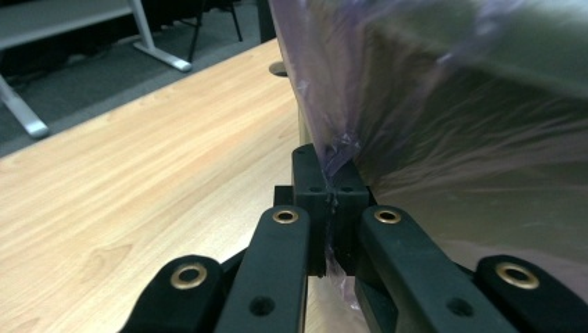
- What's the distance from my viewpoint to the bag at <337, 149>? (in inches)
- 4.5 inches
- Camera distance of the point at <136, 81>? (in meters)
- 1.619 meters
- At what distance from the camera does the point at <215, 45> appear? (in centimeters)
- 195.6 centimeters
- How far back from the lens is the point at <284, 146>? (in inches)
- 12.5 inches
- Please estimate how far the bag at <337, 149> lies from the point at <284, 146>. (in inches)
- 8.1 inches
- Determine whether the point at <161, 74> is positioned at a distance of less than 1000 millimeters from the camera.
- No
